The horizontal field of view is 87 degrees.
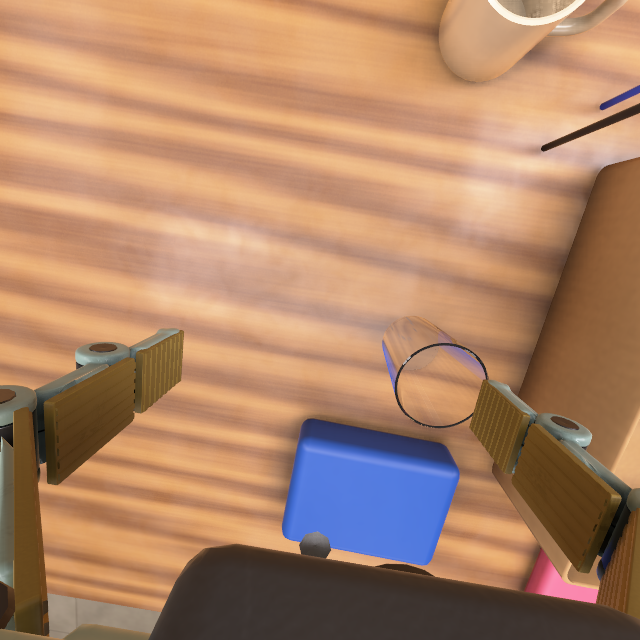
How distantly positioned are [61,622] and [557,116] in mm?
2374

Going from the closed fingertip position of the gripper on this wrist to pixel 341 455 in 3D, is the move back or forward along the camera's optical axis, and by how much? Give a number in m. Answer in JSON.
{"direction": "forward", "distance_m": 0.135}

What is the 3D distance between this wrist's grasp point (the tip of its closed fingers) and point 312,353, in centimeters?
16.8

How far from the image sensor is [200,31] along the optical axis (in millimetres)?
301

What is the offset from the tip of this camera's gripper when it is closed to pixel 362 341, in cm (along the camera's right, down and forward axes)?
(4.1, -1.2, 16.2)

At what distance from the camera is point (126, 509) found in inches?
17.02

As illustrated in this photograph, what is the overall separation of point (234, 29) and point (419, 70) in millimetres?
168

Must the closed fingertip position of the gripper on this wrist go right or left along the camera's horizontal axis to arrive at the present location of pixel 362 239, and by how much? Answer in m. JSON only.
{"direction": "right", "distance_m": 0.037}

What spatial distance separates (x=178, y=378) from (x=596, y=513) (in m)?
0.198

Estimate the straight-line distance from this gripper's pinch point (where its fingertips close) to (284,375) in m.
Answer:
0.183

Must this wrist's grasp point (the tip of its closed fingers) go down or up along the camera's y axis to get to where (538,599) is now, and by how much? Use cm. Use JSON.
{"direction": "up", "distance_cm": 1.7}

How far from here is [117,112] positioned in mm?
320

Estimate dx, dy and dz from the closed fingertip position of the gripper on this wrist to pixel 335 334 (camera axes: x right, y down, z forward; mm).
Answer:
(11, -20, 161)

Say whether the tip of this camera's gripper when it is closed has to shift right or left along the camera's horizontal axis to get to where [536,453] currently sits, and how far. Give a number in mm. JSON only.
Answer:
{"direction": "right", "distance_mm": 87}

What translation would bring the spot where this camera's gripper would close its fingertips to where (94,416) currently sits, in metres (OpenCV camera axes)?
(-0.092, 0.002, -0.073)

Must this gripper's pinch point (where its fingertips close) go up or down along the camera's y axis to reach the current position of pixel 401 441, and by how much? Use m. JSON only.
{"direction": "down", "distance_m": 0.097}

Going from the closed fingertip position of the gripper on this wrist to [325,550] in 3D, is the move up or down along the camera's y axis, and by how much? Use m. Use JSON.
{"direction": "up", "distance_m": 0.018}

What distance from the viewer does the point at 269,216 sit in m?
0.337

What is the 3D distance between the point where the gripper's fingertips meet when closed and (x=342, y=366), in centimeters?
17.2

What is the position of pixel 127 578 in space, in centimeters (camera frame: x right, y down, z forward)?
(-26.2, 35.2, 46.0)
